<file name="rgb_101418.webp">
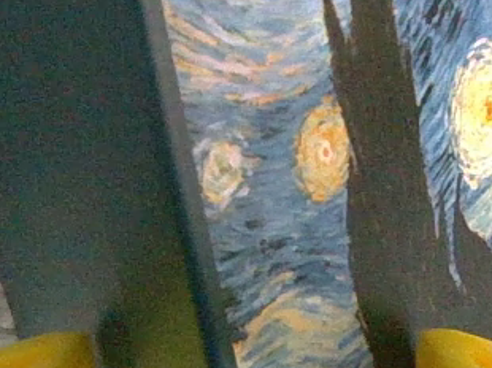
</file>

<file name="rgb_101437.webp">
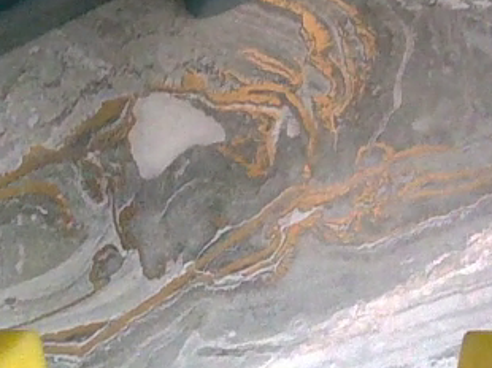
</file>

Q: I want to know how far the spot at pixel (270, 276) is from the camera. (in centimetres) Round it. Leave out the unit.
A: 15
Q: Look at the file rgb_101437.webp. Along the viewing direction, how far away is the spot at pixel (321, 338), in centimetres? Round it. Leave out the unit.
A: 16
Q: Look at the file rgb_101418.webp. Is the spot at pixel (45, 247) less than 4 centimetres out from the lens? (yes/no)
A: no
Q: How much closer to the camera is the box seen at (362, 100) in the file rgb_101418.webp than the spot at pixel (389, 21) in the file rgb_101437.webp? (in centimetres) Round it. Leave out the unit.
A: 7
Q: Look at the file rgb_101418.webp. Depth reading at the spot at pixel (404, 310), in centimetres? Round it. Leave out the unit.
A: 9
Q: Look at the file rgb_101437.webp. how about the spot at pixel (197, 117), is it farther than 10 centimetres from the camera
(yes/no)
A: yes
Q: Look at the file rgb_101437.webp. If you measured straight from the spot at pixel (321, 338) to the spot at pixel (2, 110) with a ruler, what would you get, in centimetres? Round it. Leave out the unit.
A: 9
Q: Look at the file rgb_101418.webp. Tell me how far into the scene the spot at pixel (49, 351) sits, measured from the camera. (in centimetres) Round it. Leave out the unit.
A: 8
